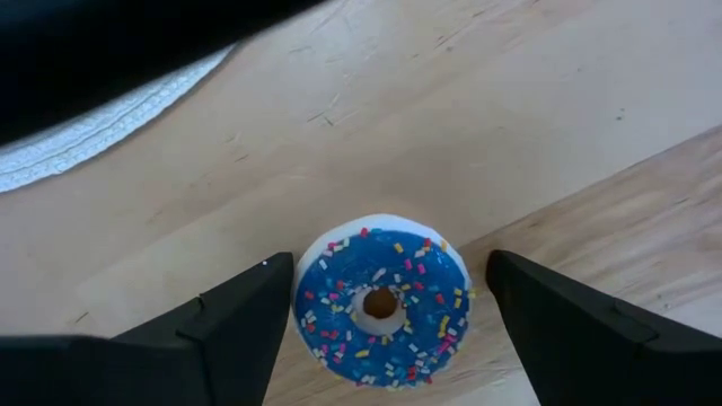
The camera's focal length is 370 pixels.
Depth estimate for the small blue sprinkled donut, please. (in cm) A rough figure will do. 10
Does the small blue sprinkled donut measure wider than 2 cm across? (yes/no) yes
